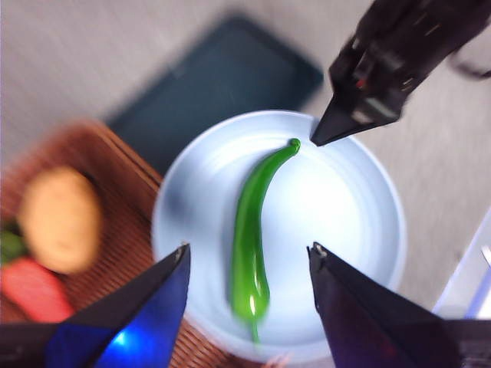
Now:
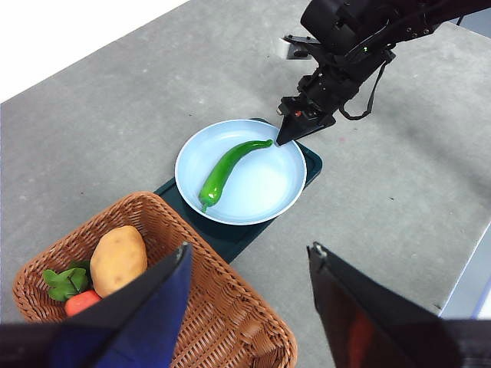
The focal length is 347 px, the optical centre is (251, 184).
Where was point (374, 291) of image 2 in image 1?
on the gripper
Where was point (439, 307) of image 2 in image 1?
[460, 255]
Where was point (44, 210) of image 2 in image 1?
out of view
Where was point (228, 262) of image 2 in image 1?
hidden
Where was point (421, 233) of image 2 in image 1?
[442, 166]
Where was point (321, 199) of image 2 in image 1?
hidden
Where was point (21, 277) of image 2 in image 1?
out of view
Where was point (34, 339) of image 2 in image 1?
on the gripper
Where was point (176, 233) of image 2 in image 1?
[138, 179]
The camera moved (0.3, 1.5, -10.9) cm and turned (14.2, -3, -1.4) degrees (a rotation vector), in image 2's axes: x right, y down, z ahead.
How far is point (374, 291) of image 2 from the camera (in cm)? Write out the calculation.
Same point in image 1: it moves with the camera, so can't triangulate
Depth by eye ~ 9.2 cm
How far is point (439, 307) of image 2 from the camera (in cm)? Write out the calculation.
Same point in image 1: (460, 255)
Lens distortion: small
Without the rotation = (460, 255) rotated by (-14.2, 3, 1.4) degrees = (503, 362)
Shift in x = 503 - 439 = 64 px
Pixels from centre = 503 - 251 = 252 px
Depth = (focal length * move right - pixels from centre * move ahead) / shift = (347 * 0.3 - 252 * (-10.9)) / 64 = (104.1 - (-2746.8)) / 64 = 2850.9 / 64 = 44.5 cm
